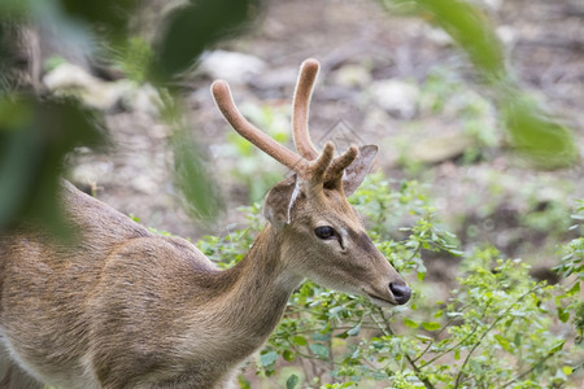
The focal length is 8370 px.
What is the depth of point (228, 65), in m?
17.609
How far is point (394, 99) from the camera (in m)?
18.648
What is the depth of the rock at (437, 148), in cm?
1747.3
